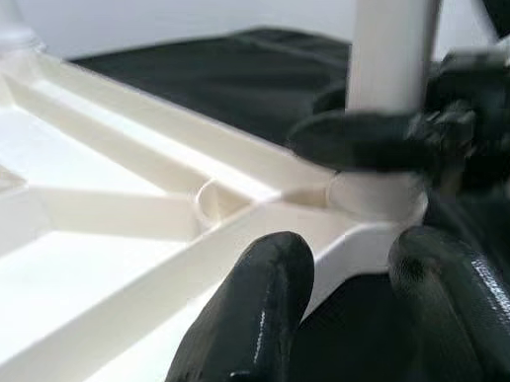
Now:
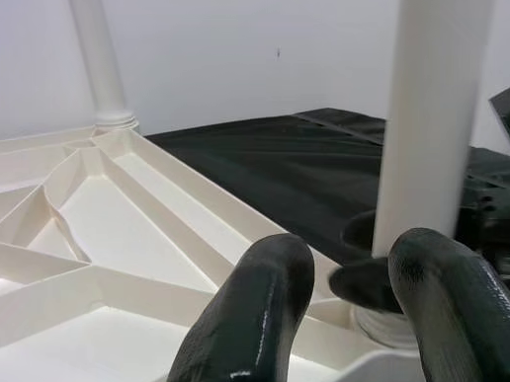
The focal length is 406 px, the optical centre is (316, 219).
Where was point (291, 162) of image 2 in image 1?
[225, 82]
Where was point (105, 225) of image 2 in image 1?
[20, 157]
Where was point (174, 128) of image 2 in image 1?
[90, 52]
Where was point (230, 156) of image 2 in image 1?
[159, 79]
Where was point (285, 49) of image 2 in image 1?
out of view
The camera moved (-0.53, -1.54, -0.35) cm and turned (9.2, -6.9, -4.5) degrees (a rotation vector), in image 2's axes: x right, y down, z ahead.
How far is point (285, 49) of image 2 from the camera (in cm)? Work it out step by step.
Match in image 1: out of view, so can't triangulate
Estimated depth ≈ 65.1 cm
